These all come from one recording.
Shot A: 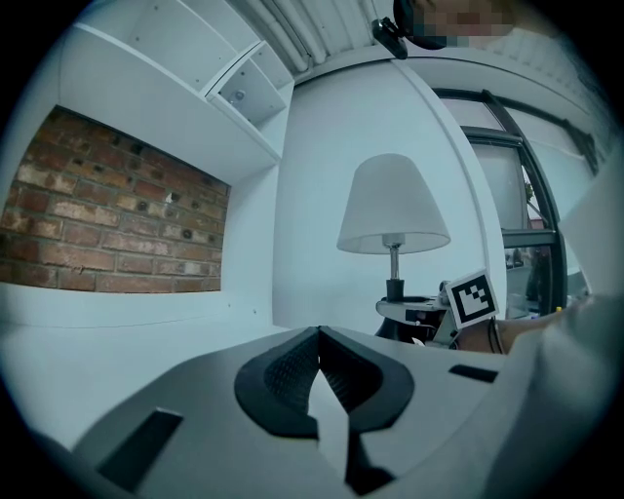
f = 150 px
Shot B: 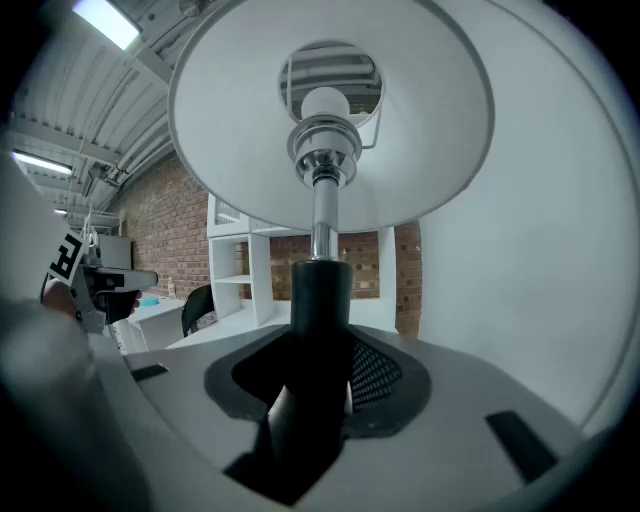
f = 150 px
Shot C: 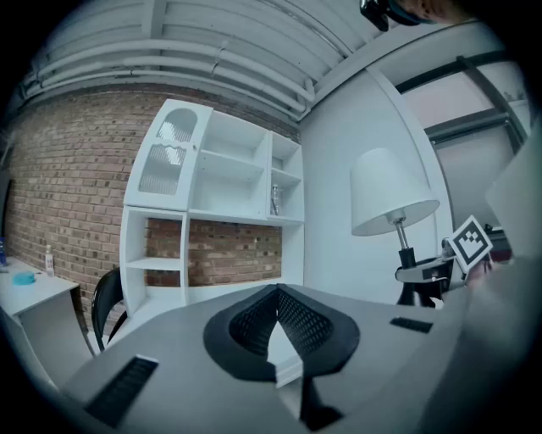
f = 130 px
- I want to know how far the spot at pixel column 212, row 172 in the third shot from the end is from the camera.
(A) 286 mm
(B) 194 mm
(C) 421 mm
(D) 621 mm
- C
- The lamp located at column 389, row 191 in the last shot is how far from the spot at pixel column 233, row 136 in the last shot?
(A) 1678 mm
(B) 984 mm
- B
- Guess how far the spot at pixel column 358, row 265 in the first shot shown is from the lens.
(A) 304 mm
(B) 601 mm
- B
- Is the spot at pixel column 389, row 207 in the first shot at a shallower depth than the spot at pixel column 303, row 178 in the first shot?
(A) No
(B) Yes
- B
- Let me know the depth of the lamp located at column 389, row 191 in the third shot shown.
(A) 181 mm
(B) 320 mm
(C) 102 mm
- A
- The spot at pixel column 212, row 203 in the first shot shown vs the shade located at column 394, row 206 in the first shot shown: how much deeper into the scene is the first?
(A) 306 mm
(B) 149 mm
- A
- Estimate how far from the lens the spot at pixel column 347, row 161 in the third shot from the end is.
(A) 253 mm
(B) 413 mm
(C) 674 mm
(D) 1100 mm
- C
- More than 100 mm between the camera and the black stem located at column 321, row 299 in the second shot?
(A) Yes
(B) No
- B
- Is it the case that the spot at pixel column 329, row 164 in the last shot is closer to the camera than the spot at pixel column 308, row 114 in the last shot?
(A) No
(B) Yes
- B
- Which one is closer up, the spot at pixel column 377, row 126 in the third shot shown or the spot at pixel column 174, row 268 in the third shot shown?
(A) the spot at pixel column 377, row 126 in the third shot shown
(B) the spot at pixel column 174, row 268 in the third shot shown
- B
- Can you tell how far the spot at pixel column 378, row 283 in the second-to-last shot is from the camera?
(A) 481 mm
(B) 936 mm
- B
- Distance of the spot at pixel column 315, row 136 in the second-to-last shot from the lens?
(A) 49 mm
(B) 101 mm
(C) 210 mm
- B
